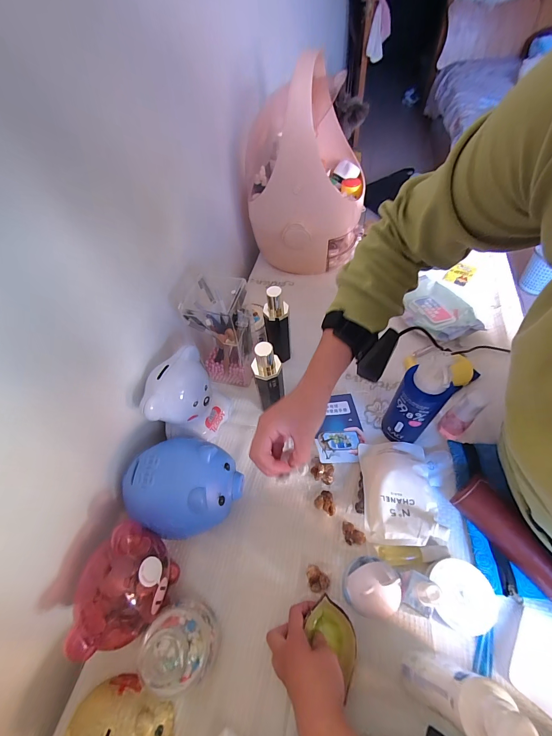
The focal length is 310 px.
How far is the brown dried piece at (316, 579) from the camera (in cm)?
44.0
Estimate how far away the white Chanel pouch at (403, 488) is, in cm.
47.6
